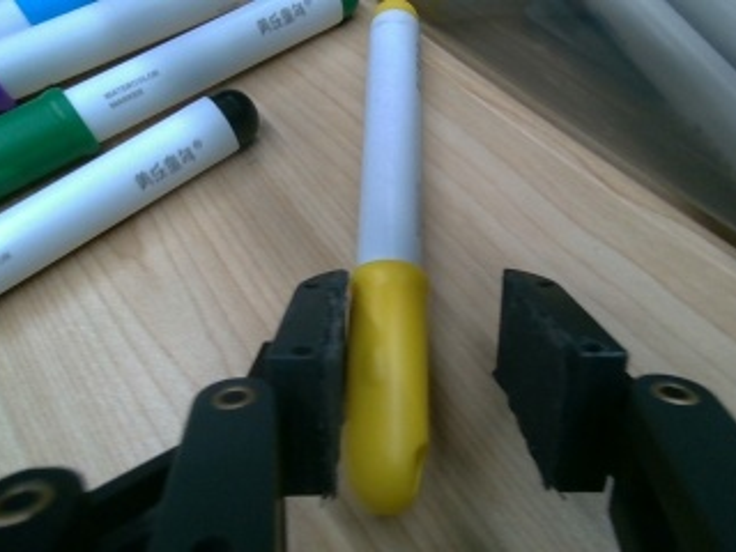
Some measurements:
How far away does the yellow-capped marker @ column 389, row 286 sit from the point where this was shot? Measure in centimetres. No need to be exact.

9 centimetres

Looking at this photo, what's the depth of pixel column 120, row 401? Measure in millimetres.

109 millimetres

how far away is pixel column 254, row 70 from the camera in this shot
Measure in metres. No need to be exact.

0.15 metres

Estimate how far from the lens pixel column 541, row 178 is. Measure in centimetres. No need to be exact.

13 centimetres

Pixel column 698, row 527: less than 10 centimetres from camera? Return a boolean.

true

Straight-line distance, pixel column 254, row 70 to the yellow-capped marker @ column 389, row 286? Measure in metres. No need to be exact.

0.10 metres

